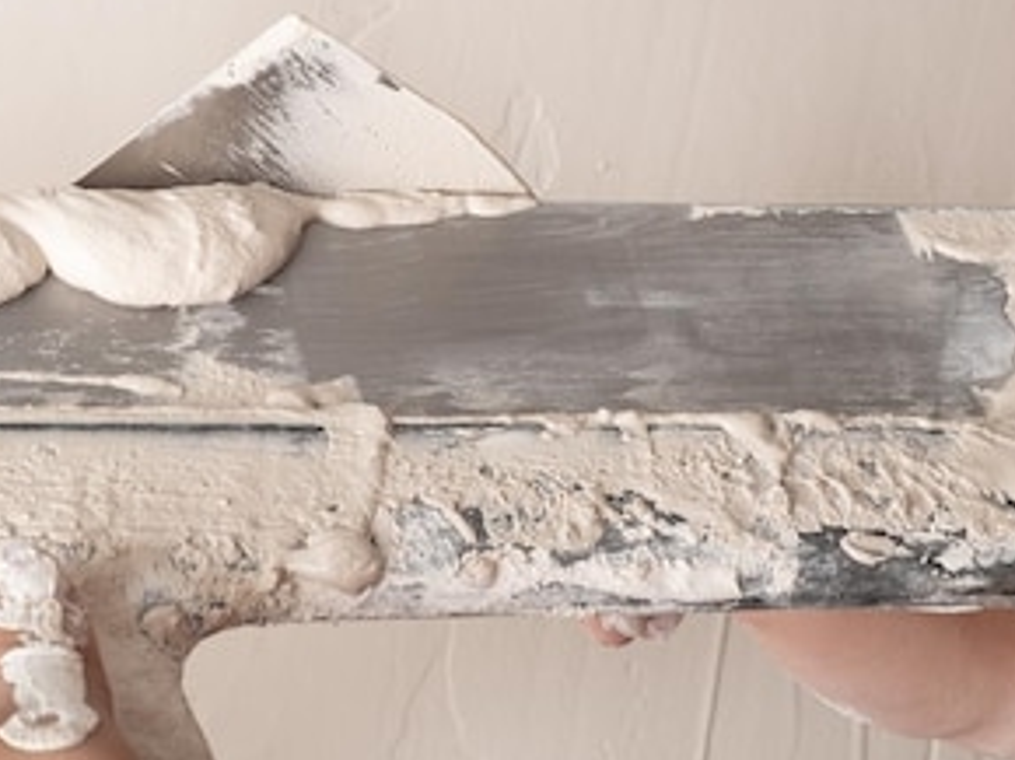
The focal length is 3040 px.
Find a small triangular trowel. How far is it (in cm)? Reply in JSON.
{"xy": [306, 127], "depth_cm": 61.8}
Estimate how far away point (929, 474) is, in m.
0.576
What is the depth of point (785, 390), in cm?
58.8
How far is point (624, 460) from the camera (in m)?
0.568
